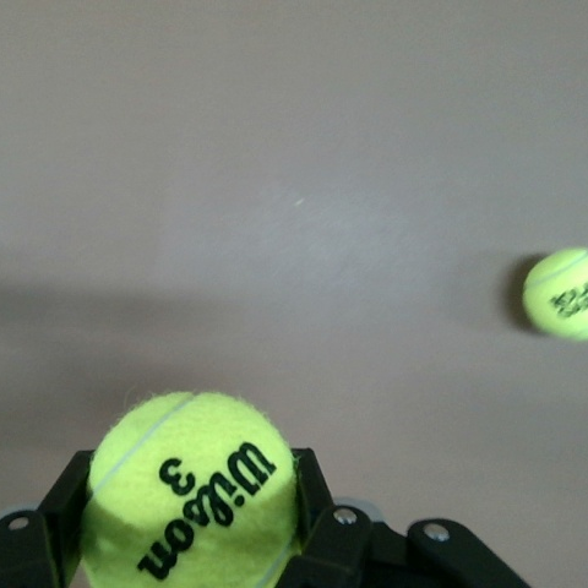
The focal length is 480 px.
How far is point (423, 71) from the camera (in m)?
0.382
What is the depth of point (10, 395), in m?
0.395
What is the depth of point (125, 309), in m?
0.392
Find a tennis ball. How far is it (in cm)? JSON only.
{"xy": [191, 507], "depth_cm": 11.9}
